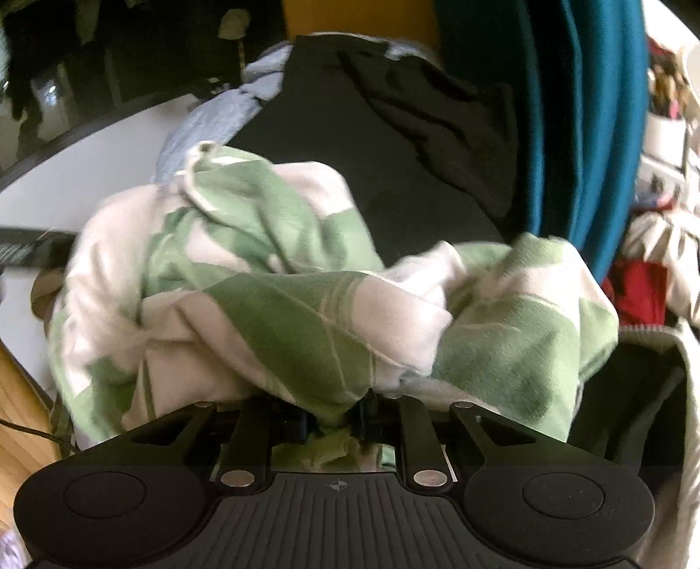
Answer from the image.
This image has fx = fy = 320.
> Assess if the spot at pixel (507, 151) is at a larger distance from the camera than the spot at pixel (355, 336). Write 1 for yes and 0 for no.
1
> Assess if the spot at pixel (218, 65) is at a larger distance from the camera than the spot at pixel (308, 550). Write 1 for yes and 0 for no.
1
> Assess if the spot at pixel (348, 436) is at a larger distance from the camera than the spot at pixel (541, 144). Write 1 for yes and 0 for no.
0
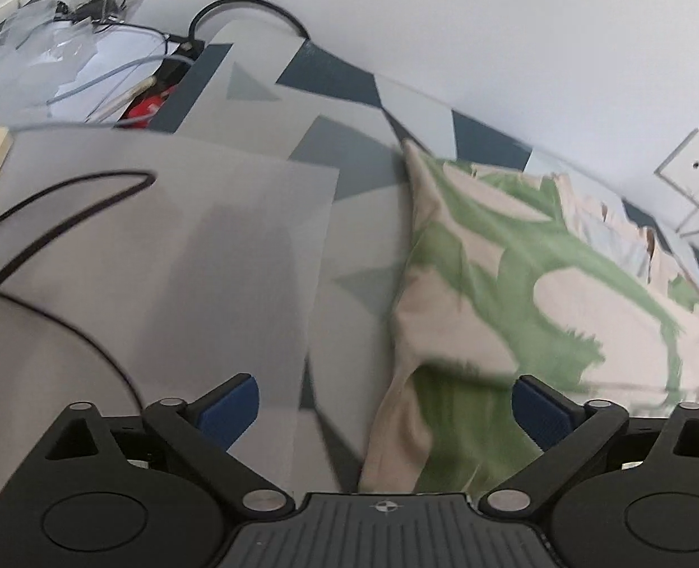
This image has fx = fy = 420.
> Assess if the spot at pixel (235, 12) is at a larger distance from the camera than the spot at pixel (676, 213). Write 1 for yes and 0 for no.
0
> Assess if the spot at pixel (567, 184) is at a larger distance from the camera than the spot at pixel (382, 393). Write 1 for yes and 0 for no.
1
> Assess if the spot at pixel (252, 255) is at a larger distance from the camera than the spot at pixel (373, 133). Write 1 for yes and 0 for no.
0
